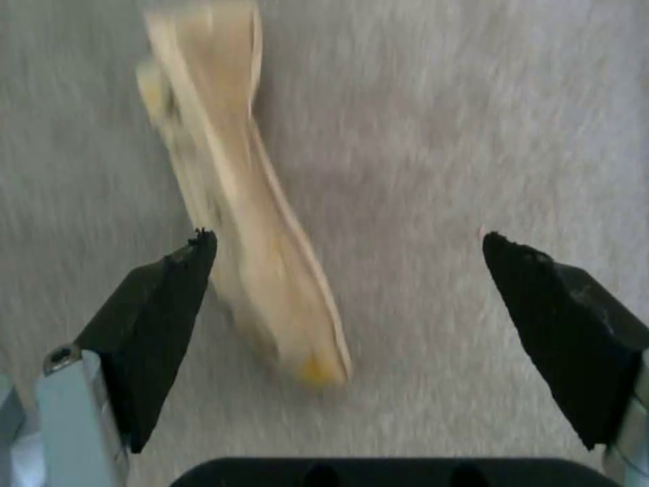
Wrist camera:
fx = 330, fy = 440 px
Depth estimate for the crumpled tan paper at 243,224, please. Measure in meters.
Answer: ~0.168 meters
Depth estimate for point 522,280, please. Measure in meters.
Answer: ~0.105 meters
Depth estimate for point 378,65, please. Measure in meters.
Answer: ~0.265 meters
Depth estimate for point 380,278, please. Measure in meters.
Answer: ~0.257 meters
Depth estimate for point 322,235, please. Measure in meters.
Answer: ~0.243 meters
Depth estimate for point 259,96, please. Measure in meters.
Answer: ~0.232 meters
